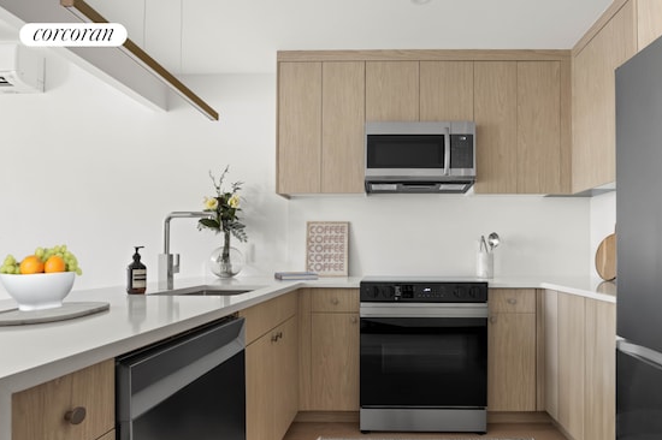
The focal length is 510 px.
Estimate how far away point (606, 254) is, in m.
2.955
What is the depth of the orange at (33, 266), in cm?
127.1
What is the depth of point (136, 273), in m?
1.957
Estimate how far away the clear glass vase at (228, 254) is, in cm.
334.0
